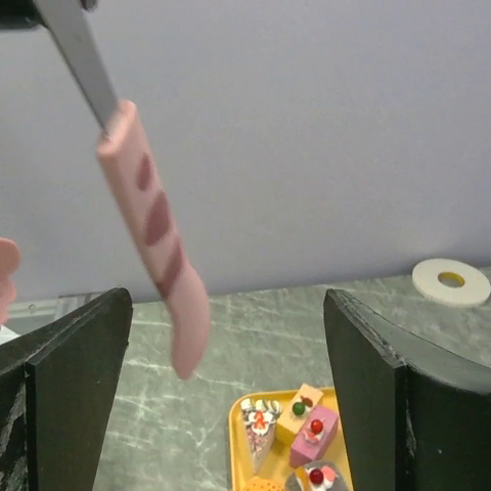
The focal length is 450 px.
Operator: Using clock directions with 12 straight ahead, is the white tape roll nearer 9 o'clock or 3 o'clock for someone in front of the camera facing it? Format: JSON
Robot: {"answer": "9 o'clock"}
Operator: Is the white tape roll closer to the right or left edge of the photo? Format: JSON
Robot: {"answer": "right"}
